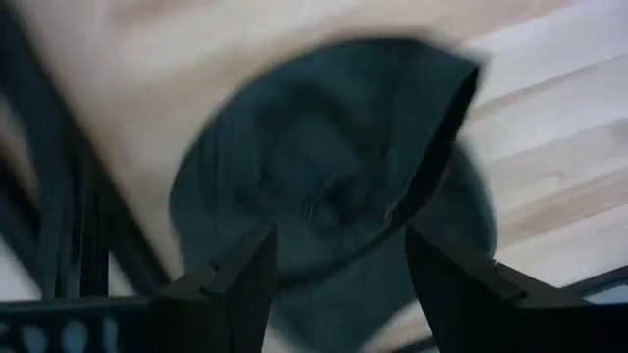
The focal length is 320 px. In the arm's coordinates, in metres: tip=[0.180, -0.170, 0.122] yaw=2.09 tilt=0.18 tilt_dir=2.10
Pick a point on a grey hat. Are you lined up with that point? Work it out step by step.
Grey hat: at (324, 186)
Going straight down, the gripper lands at: (302, 151)
Offset right in the picture ≈ 0.014 m
Offset up in the picture ≈ -0.025 m
Picture right, in the arm's axes = (cos(yaw), sin(yaw)) = (cos(2.09), sin(2.09)) = (-0.496, 0.868)
Picture up, in the arm's axes = (-sin(yaw), cos(yaw)) = (-0.868, -0.496)
Move = offset right × picture right + offset up × picture up = 0.014 × (-0.496, 0.868) + (-0.025) × (-0.868, -0.496) = (0.015, 0.025) m
Goal = tip + move = (0.180, -0.170) + (0.015, 0.025) = (0.195, -0.145) m
Length of the move = √(0.015² + 0.025²) = 0.029 m
Lined up (within 0.02 m)? 0.029 ≥ 0.02, so no
